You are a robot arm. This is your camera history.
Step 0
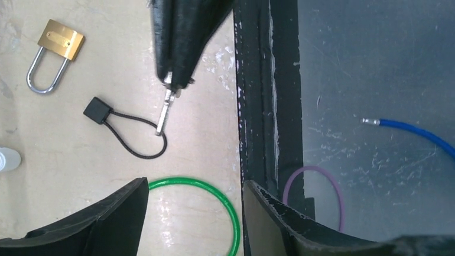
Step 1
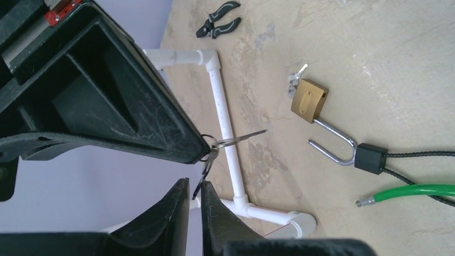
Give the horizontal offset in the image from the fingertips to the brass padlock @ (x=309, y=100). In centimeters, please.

Right: 16.3 centimeters

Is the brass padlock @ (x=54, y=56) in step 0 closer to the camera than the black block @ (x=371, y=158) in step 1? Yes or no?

No

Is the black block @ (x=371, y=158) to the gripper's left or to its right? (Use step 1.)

Right

